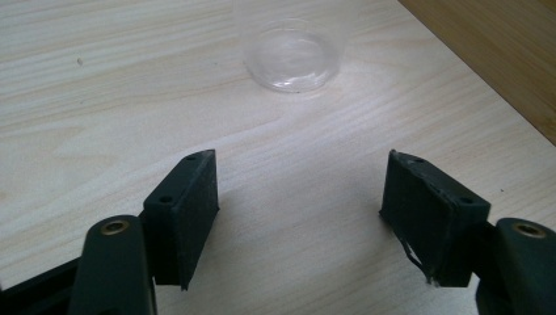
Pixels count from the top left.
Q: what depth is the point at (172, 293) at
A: 92 mm
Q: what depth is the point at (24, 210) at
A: 106 mm
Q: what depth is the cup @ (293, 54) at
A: 147 mm
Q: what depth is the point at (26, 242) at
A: 100 mm
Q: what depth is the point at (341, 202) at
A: 108 mm
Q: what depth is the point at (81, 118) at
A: 128 mm
